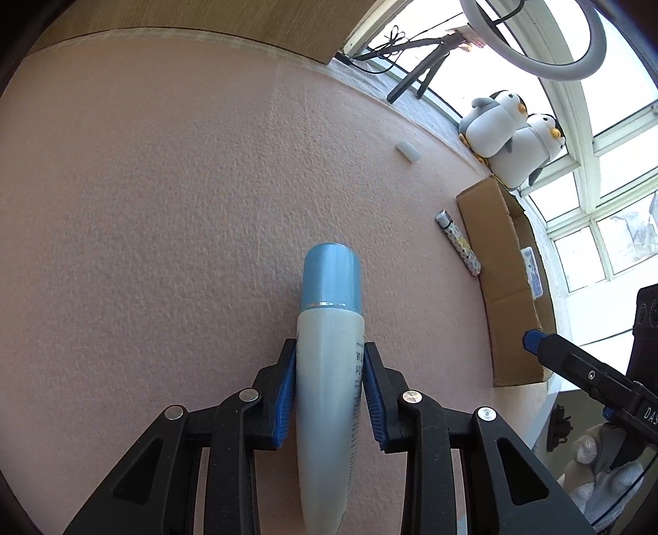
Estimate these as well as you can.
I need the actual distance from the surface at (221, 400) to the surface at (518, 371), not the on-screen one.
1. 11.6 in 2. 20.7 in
1.
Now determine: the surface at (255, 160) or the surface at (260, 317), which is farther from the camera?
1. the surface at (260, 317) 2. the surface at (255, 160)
2.
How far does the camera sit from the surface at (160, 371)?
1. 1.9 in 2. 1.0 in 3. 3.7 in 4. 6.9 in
3.
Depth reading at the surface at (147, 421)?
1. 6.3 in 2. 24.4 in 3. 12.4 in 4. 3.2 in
4.
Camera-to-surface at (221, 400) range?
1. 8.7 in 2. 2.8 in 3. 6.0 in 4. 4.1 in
4.
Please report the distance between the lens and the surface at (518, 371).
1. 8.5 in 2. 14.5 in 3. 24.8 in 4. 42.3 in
1.
